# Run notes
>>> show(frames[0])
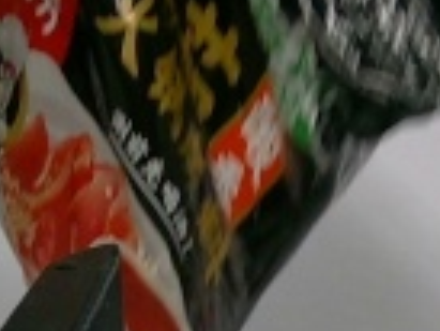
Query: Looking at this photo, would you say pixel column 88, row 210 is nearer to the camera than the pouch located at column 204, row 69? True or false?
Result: False.
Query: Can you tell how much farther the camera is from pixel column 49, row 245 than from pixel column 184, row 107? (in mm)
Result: ~56 mm.
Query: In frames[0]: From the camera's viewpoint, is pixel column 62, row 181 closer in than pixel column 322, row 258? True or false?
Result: True.
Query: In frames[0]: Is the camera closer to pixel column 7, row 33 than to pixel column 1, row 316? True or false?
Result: True.
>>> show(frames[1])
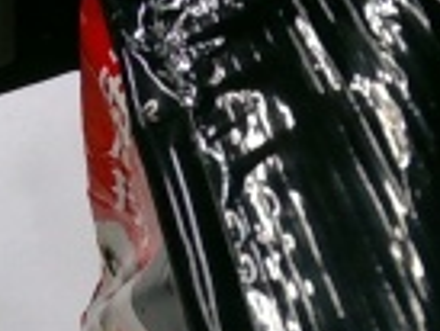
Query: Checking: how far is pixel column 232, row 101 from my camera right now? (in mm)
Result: ~73 mm.
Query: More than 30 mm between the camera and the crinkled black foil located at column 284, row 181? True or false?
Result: True.
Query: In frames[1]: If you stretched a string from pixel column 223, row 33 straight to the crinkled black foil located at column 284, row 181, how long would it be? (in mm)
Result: ~18 mm.
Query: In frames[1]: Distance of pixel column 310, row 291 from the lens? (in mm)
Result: ~65 mm.
